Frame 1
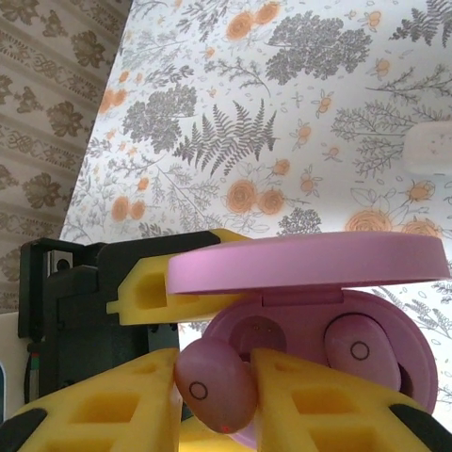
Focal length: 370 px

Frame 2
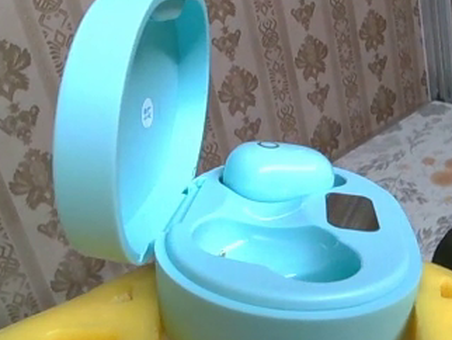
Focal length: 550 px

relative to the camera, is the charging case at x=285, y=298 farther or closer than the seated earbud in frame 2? closer
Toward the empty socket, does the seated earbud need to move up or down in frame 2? down
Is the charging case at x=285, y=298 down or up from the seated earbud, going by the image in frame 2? down
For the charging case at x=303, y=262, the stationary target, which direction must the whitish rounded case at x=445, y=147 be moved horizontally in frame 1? left
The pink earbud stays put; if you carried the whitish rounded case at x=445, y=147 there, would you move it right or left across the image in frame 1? left
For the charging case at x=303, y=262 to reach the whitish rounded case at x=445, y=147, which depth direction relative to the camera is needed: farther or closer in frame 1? farther
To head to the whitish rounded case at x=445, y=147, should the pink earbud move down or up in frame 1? up
